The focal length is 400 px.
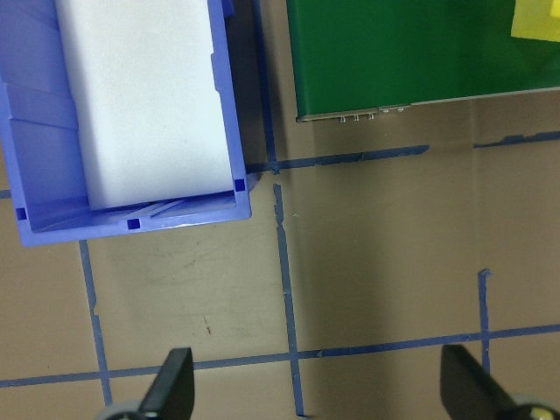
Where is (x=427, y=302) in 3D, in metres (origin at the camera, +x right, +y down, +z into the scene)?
(0.173, 0.111, 0.488)

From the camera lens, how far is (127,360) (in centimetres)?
50.6

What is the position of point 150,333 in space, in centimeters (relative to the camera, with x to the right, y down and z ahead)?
(-16.5, 15.3, 50.0)

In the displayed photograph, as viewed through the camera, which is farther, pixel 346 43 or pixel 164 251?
pixel 164 251

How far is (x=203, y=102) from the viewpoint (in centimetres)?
43.7

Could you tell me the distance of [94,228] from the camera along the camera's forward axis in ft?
1.140

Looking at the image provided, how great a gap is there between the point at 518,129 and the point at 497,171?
0.169 ft

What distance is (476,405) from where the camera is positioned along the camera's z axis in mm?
114

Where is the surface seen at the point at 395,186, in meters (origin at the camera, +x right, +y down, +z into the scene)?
(0.129, -0.027, 0.469)

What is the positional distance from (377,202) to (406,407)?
263mm

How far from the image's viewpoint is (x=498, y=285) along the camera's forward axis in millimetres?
484

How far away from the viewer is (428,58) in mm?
379

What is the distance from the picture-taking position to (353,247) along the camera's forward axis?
480mm

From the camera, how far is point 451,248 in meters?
0.478

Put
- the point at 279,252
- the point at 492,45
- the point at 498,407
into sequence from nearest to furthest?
the point at 498,407, the point at 492,45, the point at 279,252

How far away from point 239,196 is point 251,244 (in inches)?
5.88

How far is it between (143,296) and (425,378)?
36.2 cm

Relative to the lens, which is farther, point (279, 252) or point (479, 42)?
point (279, 252)

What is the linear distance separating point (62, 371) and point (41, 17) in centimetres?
41.2

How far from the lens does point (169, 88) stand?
436 millimetres

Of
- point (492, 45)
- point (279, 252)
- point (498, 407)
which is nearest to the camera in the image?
point (498, 407)

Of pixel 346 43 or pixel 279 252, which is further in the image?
pixel 279 252

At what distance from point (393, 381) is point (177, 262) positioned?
305mm
